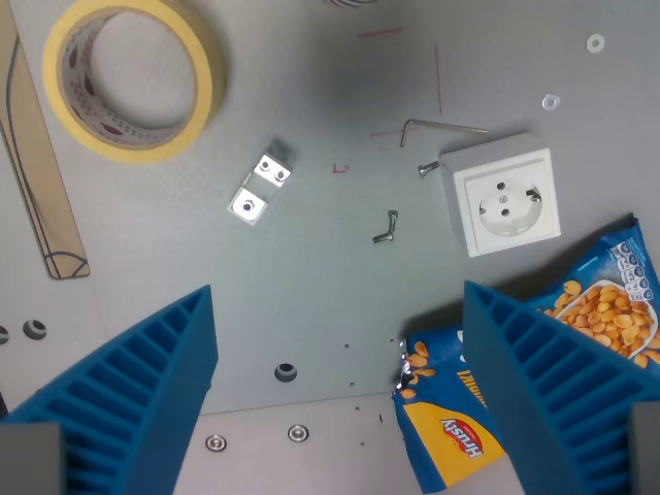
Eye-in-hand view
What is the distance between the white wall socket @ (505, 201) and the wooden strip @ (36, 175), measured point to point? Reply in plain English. Just about 32.1 cm.
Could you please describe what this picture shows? A robot gripper's blue fingers are over a grey work surface with a roll of tape, a white power socket, a snack bag, a hex key, a small metal bracket and some screws and washers.
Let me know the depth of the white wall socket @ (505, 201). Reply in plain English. Close to 40.9 cm.
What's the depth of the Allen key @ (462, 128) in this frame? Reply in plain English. 43.1 cm or so.
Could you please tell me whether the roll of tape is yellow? Yes, the roll of tape is yellow.
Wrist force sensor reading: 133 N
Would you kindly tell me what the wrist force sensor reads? 133 N
